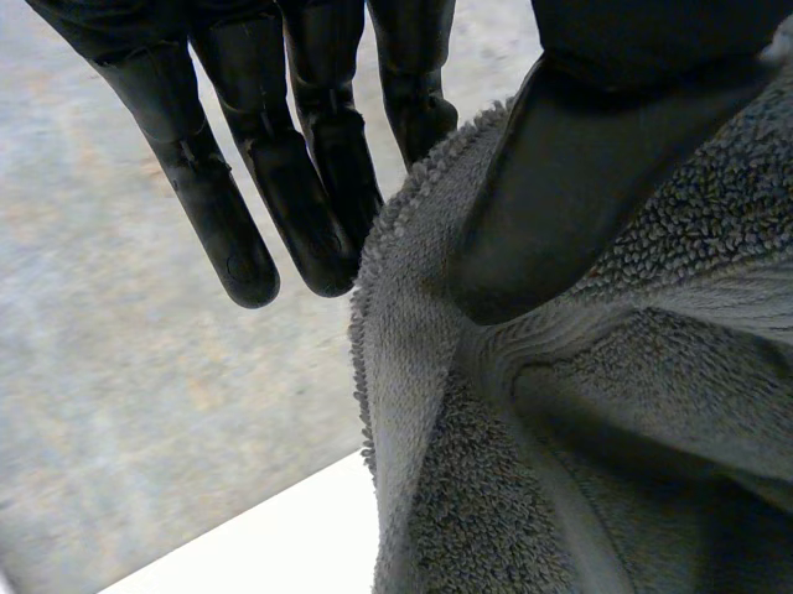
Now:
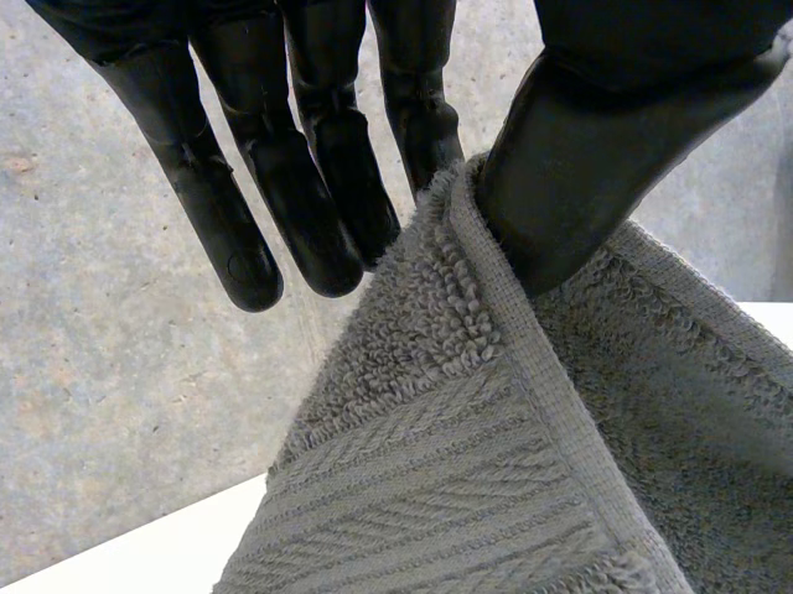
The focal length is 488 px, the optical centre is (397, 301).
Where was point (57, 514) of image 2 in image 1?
[232, 473]
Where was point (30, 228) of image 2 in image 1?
[169, 224]
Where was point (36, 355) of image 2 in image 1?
[192, 337]
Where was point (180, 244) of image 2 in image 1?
hidden
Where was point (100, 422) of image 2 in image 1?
[253, 391]
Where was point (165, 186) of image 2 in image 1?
hidden
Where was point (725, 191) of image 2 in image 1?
out of view
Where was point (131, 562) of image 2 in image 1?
[301, 510]
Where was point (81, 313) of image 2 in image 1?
[221, 295]
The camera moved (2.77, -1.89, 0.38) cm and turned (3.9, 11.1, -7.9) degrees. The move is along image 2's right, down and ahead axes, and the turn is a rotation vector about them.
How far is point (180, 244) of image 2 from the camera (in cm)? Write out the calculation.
Same point in image 1: hidden, so can't triangulate
Depth by eye: about 56.0 cm
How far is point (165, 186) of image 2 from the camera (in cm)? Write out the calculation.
Same point in image 1: hidden, so can't triangulate
Depth by eye: about 55.3 cm
